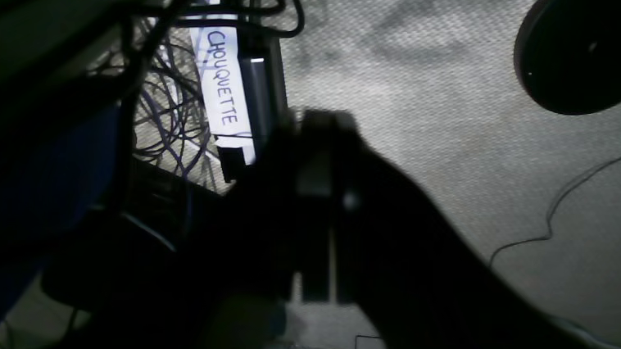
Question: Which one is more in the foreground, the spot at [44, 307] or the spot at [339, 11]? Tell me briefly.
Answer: The spot at [339, 11], I think.

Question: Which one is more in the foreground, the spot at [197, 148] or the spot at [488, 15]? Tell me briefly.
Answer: The spot at [488, 15], I think.

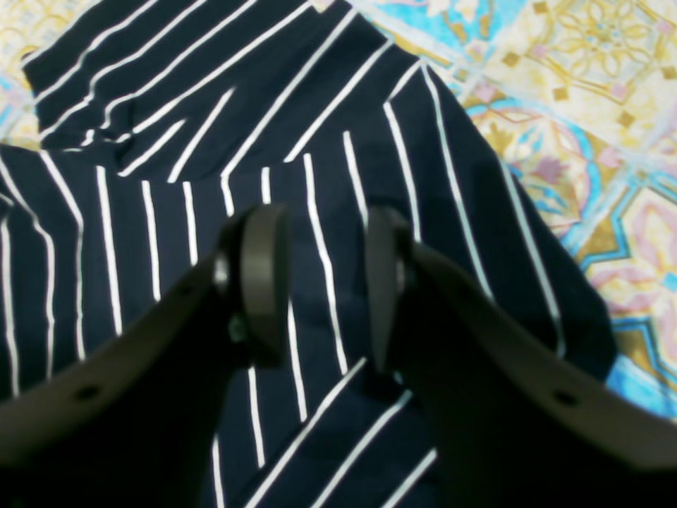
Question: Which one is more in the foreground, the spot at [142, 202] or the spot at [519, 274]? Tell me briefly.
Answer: The spot at [519, 274], I think.

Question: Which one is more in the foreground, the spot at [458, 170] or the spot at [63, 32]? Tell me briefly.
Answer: The spot at [458, 170], I think.

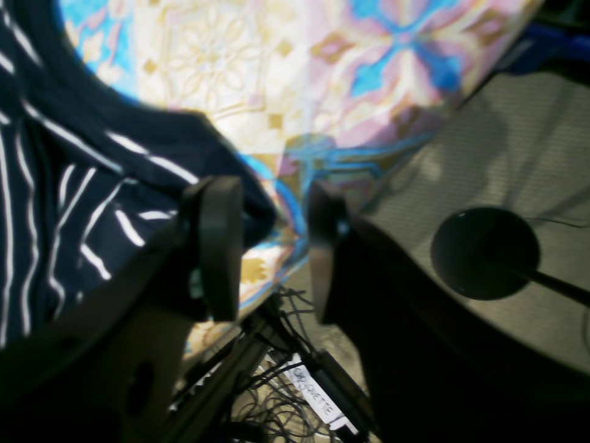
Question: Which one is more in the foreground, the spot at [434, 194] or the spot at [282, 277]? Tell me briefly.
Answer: The spot at [282, 277], I think.

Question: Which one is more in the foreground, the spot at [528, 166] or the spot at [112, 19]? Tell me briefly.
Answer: The spot at [112, 19], I think.

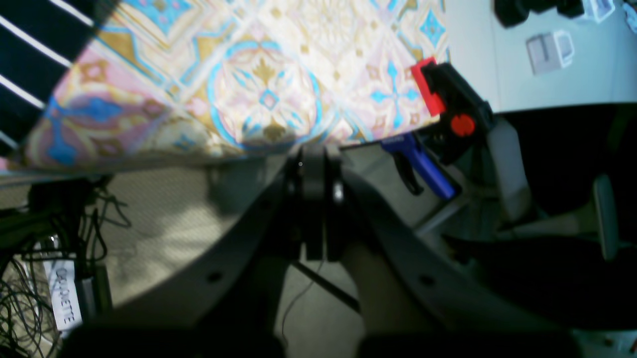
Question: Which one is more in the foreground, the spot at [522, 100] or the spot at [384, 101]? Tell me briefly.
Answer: The spot at [384, 101], I think.

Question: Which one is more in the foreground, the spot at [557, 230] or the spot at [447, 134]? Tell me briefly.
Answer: The spot at [447, 134], I think.

